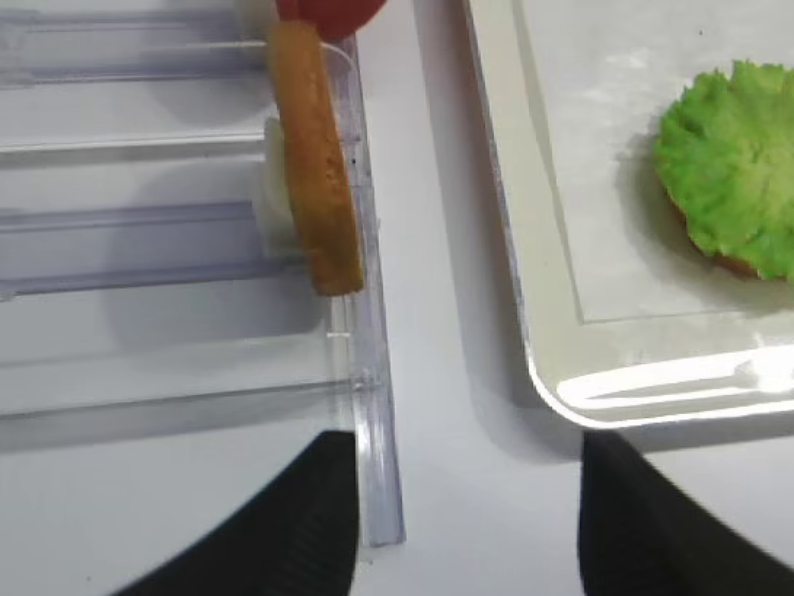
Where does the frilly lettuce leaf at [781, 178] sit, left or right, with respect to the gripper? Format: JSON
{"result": "right"}
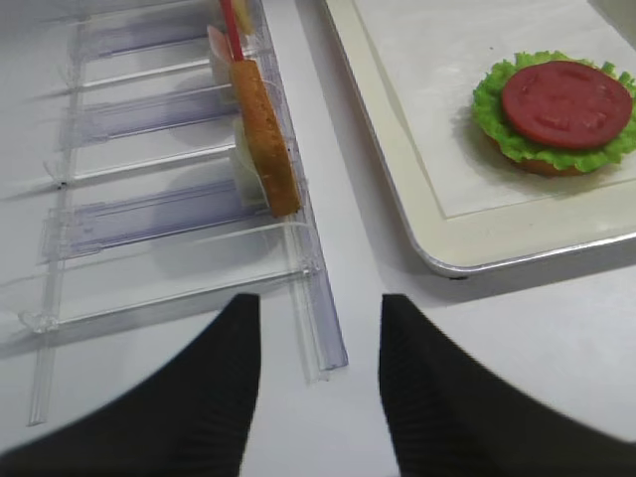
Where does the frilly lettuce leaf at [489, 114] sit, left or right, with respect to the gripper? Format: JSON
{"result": "right"}
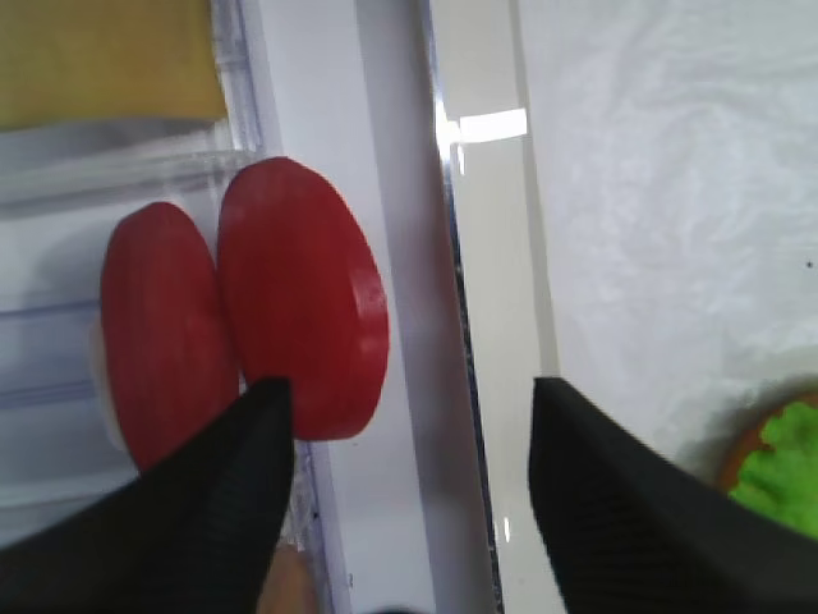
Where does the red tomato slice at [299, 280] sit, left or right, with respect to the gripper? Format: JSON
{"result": "left"}
